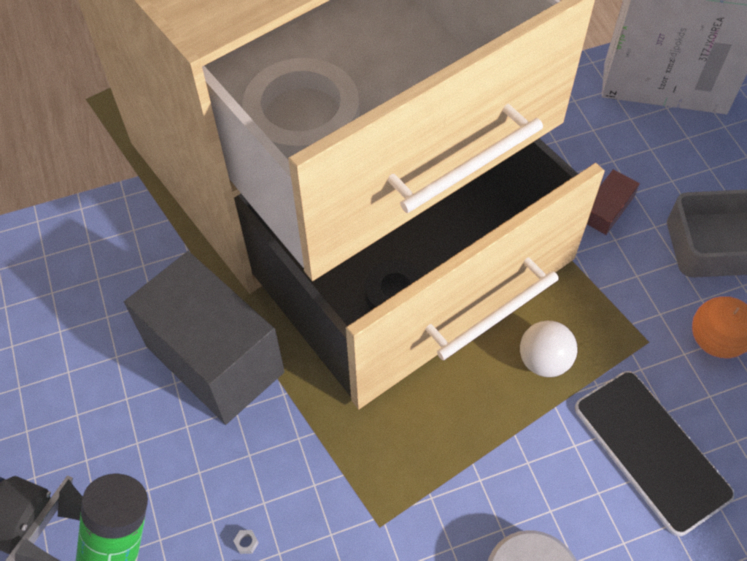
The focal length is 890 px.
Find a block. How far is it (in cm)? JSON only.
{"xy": [611, 201], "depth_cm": 100.3}
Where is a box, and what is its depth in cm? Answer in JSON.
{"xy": [206, 336], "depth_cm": 83.8}
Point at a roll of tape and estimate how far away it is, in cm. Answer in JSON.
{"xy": [295, 79], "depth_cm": 87.5}
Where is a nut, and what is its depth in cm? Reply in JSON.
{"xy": [241, 536], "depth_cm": 83.2}
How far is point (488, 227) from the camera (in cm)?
100.3
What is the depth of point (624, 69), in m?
1.070
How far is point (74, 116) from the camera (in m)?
2.274
